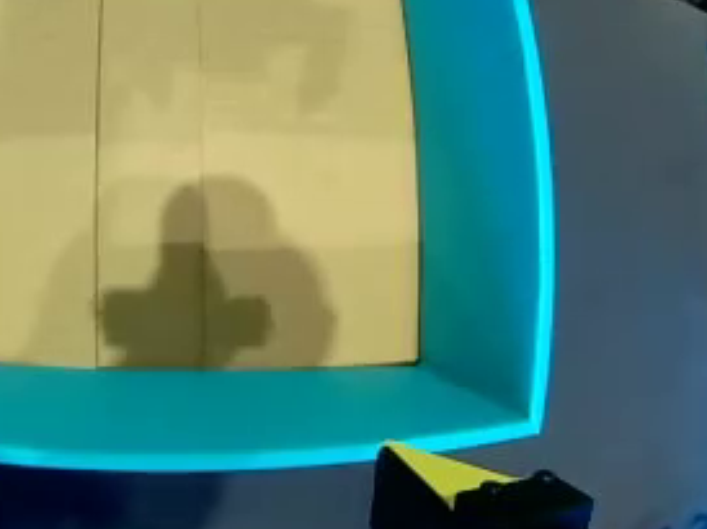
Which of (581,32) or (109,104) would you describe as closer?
(109,104)

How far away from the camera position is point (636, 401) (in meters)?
0.458

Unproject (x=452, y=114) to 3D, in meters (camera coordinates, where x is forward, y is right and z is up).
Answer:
(0.319, 0.063, 0.088)

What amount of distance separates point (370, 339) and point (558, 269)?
0.559ft

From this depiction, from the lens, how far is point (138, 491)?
323 mm

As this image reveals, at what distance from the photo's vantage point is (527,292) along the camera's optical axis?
9.96 inches

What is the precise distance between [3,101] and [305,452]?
0.278 m

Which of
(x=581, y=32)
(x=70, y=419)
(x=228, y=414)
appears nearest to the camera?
(x=70, y=419)

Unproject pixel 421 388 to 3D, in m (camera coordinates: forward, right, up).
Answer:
(0.310, 0.042, -0.070)

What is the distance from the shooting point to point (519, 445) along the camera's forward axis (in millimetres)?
415

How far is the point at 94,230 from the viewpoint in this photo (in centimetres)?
30.5

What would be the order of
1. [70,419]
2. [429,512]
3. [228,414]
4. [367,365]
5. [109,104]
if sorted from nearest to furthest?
[429,512] → [70,419] → [228,414] → [109,104] → [367,365]

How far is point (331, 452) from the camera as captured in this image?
0.215 metres

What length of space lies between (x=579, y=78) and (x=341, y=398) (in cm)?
33.3

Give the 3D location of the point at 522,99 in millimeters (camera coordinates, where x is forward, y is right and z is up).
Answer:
(247, 85, 76)

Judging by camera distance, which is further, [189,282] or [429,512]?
[189,282]

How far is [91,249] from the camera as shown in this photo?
0.305 metres

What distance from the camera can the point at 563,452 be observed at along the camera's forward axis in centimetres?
43.1

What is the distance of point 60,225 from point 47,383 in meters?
0.099

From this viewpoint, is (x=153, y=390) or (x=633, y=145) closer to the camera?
(x=153, y=390)

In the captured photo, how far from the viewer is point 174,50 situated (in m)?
0.316

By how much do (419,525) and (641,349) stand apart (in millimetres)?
449

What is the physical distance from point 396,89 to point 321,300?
0.152 m
